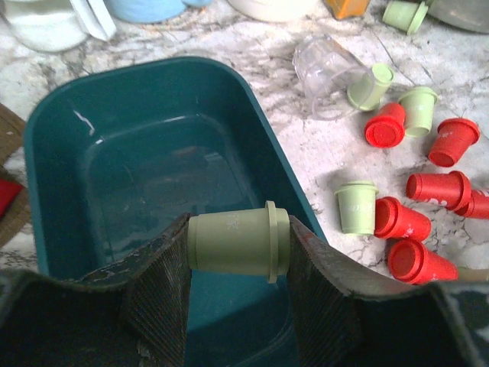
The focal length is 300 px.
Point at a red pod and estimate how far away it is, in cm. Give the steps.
Pixel: (396, 221)
Endpoints: (375, 216), (429, 220)
Size in pixels = √((429 - 375)² + (220 - 216)²) = 54 px
Actual size ≈ 4.5 cm
Distance = focal length · actual size / size in pixels = 300 · 4.5 / 54 = 25.0 cm
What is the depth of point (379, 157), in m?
0.298
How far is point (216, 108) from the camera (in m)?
0.276
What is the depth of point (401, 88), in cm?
34.1
